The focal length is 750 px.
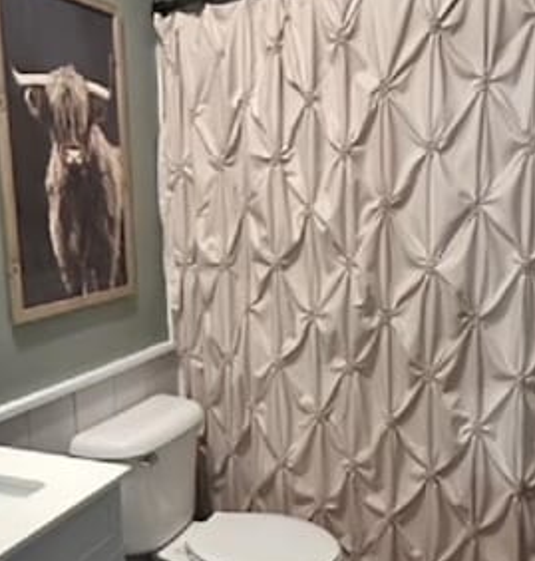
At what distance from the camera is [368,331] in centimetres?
218

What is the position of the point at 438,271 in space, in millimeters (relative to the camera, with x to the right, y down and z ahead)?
(454, -12, 2095)

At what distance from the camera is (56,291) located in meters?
1.91

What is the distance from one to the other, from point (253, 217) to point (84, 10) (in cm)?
71

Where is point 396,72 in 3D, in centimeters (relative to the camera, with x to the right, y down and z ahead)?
(33, -52, 209)

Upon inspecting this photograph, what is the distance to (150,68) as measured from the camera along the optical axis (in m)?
2.36

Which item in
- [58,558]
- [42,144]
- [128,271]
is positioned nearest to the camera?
[58,558]

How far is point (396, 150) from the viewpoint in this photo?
2.12 meters

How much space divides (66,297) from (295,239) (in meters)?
0.68

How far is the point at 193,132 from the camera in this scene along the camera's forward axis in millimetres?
2329

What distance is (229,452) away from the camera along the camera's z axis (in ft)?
7.83

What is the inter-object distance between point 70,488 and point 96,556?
136 mm

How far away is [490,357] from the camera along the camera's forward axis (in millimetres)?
2072

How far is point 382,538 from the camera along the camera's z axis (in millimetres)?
2204

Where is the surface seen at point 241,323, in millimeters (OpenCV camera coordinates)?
(-84, 140, 2326)

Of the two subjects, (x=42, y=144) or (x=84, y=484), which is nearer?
(x=84, y=484)

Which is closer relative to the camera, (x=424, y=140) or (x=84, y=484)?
(x=84, y=484)

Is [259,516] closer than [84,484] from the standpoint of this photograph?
No

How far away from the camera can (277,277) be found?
227 centimetres

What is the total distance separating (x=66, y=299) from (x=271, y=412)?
749 mm

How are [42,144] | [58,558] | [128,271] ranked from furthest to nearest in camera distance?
[128,271] > [42,144] > [58,558]

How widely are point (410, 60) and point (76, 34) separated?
0.86 metres

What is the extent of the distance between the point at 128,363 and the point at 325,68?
0.99m
